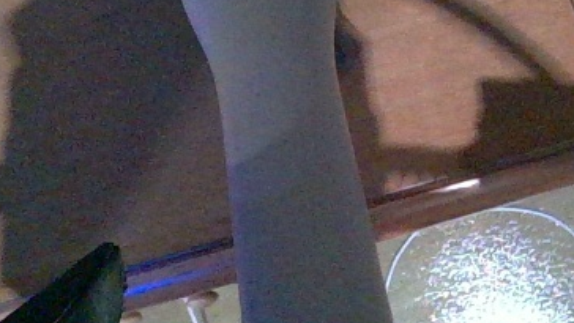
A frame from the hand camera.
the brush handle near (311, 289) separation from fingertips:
0.01 metres.
